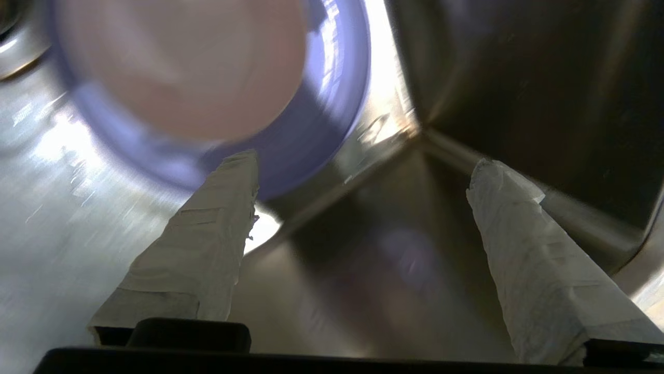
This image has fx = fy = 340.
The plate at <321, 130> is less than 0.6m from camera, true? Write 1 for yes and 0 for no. 1
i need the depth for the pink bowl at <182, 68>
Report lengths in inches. 8.4in, roughly.
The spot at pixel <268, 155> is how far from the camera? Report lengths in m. 0.272m or so.
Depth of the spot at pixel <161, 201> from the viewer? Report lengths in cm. I'd estimate 26.3cm.
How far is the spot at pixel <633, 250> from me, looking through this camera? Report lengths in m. Maybe 0.205m.
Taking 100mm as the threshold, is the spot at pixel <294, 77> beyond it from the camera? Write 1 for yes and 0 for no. 1
